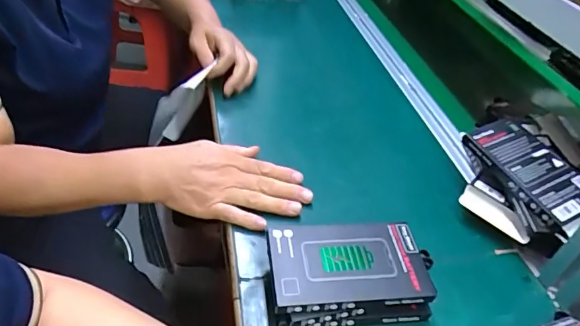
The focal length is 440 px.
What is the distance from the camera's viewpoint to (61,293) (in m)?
0.34

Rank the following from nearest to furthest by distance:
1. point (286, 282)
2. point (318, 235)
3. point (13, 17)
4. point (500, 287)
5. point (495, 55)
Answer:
point (286, 282), point (318, 235), point (500, 287), point (13, 17), point (495, 55)

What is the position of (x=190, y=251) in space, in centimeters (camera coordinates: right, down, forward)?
(-23.2, 20.5, 103.5)

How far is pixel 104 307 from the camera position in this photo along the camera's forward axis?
1.137 ft

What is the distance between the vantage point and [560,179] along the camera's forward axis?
466mm

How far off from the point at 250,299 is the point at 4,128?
35.4cm

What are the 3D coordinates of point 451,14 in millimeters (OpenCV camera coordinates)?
(375, -346, 1024)

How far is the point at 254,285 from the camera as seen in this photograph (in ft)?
1.31

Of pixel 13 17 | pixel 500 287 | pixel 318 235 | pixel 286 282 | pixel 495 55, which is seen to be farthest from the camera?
pixel 495 55

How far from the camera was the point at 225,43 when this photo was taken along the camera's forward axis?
0.61 m

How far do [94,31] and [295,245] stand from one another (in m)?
0.52

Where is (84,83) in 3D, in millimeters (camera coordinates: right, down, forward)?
(-302, -117, 639)

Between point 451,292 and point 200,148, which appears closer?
point 451,292

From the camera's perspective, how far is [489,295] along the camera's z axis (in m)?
0.43

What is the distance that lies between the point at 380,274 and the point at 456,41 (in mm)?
878

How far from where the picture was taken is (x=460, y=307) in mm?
414

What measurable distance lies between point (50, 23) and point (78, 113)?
12.7cm

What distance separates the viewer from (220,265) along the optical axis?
1.06 metres

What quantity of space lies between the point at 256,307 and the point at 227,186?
133mm

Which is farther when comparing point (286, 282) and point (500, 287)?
point (500, 287)

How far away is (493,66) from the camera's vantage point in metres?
1.01

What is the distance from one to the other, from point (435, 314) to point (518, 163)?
189 mm
